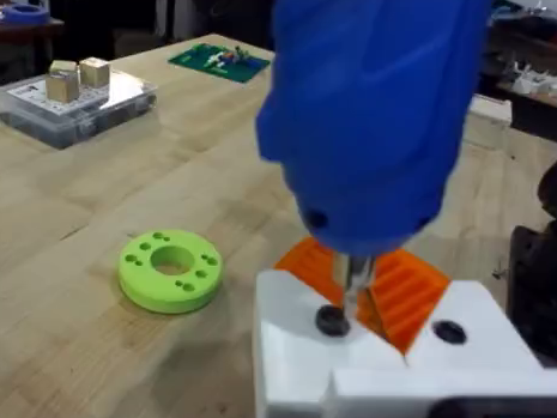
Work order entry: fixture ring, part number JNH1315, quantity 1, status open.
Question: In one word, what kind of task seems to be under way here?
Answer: Assembly

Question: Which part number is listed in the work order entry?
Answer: The part number listed is JNH1315.

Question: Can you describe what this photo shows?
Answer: A blue tool with a metal tip is held over a white part with dark round holes or fasteners, with a ridged orange piece behind it. A bright green ring with small holes lies nearby on a pale surface. Farther back are a clear case with small blocks on top and a green board with small pieces on it.

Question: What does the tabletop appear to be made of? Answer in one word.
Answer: Wood

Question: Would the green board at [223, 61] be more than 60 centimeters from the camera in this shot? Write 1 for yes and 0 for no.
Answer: 1

